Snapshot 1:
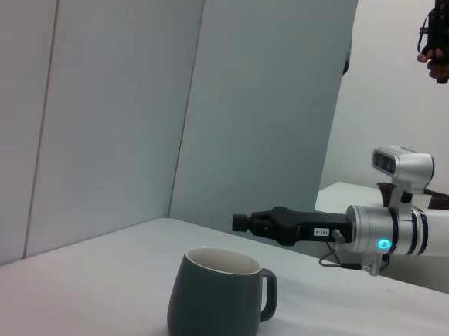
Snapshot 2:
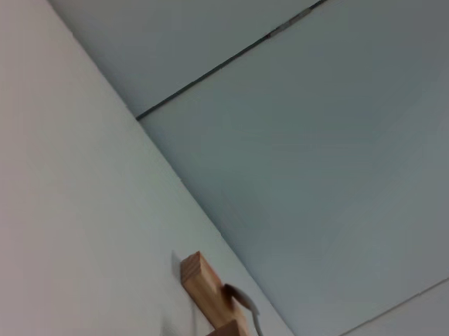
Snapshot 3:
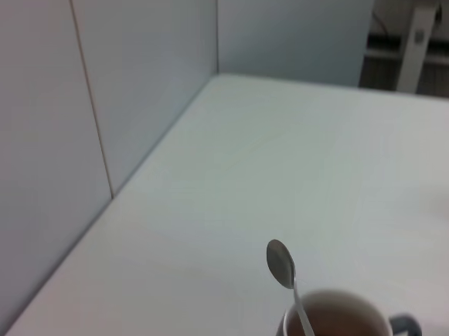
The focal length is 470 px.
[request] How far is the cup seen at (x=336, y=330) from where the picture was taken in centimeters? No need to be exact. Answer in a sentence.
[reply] In this image, the depth of the cup seen at (x=336, y=330) is roughly 40 centimeters.
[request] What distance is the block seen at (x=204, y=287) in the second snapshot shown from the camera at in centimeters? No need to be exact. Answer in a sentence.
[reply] Looking through the camera, the block seen at (x=204, y=287) in the second snapshot shown is about 29 centimeters away.
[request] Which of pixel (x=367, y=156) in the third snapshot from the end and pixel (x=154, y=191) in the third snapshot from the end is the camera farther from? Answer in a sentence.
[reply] In terms of distance to the camera, between pixel (x=367, y=156) in the third snapshot from the end and pixel (x=154, y=191) in the third snapshot from the end the larger belongs to pixel (x=367, y=156) in the third snapshot from the end.
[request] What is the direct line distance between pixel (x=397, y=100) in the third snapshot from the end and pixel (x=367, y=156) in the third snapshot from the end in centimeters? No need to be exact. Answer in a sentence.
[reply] The segment joining pixel (x=397, y=100) in the third snapshot from the end and pixel (x=367, y=156) in the third snapshot from the end has a length of 30 centimeters.
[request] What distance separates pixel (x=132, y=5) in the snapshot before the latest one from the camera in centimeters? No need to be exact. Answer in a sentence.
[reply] The camera's distance to pixel (x=132, y=5) in the snapshot before the latest one comes out to 44 centimeters.
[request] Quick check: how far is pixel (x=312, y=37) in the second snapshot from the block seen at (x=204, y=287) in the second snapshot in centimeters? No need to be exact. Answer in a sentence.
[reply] In the real scene, pixel (x=312, y=37) in the second snapshot and the block seen at (x=204, y=287) in the second snapshot are separated by 30 centimeters, point to point.
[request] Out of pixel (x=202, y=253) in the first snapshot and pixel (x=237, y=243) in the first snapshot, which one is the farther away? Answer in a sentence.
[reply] Of pixel (x=202, y=253) in the first snapshot and pixel (x=237, y=243) in the first snapshot, the more remote from the camera is pixel (x=237, y=243) in the first snapshot.
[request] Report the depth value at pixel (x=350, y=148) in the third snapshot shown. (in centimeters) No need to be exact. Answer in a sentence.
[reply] Pixel (x=350, y=148) in the third snapshot shown appears at a camera distance of 68 centimeters.
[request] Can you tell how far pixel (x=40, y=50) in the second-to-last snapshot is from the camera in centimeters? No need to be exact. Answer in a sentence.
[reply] The camera is separated from pixel (x=40, y=50) in the second-to-last snapshot by 31 centimeters.
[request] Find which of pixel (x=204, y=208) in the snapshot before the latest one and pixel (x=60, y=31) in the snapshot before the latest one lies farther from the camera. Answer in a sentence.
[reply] Depth comparison of pixel (x=204, y=208) in the snapshot before the latest one and pixel (x=60, y=31) in the snapshot before the latest one: the farther is pixel (x=204, y=208) in the snapshot before the latest one.
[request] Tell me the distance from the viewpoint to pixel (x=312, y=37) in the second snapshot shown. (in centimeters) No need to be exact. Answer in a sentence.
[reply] Pixel (x=312, y=37) in the second snapshot shown is at a depth of 48 centimeters.
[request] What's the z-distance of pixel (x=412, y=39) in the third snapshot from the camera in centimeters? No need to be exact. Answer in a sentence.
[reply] The camera sees pixel (x=412, y=39) in the third snapshot at a depth of 159 centimeters.
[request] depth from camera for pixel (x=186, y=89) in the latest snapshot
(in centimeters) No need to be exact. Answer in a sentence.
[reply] From the lens, pixel (x=186, y=89) in the latest snapshot is about 77 centimeters away.
